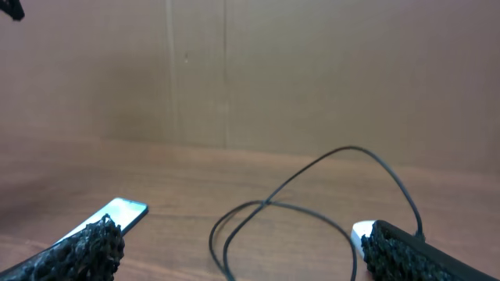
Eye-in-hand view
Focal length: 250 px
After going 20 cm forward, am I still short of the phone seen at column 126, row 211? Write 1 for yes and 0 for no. 1
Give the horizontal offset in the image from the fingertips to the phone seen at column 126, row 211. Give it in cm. 20.7 left
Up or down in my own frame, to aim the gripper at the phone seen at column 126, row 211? down
